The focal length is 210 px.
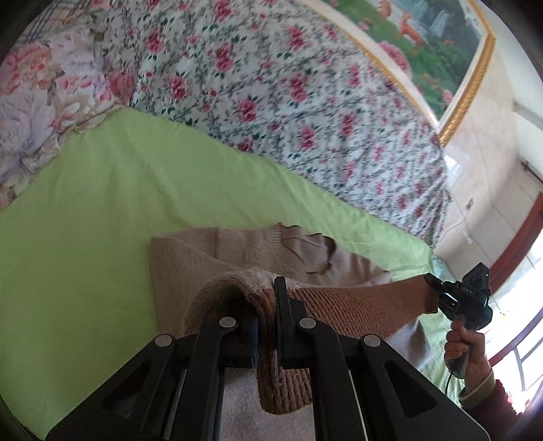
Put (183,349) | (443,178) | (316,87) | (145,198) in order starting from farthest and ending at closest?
(443,178), (316,87), (145,198), (183,349)

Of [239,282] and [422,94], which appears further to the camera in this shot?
[422,94]

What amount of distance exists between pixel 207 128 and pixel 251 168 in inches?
4.73

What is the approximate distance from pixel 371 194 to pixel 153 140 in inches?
22.15

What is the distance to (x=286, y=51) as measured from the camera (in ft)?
0.923

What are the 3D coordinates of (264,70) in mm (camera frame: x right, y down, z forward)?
(-8, -284, 300)

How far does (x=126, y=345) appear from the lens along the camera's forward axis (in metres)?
0.130

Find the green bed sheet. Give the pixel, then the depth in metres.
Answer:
[102, 204], 0.195 metres

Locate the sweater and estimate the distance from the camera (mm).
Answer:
[238, 251], 263 mm

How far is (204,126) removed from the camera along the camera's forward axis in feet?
1.174

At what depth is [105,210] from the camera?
19.5 centimetres

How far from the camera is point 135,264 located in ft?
0.610

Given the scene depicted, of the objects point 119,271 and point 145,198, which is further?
point 145,198

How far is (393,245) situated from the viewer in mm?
580

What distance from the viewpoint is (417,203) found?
2.096 feet

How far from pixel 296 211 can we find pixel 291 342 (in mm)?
343

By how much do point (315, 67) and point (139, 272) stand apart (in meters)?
0.436

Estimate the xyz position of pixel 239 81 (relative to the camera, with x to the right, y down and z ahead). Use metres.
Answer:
(-0.052, -0.263, 0.308)

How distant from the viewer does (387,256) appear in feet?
1.695
